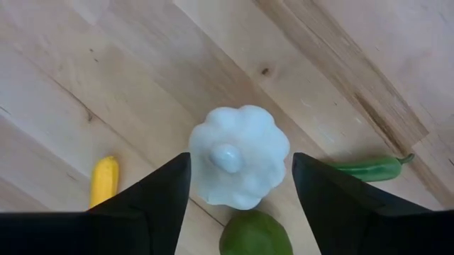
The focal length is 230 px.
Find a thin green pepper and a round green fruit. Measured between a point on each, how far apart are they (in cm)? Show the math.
Thin green pepper: at (368, 168), depth ≈ 15.1 cm
Round green fruit: at (255, 234), depth ≈ 14.5 cm
Difference in the image plane ≈ 8.5 cm
Depth difference = 15.1 − 14.5 = 0.6 cm
Total distance = √(difference in the image plane² + depth difference²) = √(8.5² + 0.6²) = 8.5 cm
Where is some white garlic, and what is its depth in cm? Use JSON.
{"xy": [239, 156], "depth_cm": 10.6}
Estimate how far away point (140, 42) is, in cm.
13.9
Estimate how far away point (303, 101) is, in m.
0.148
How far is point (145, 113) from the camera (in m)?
0.153
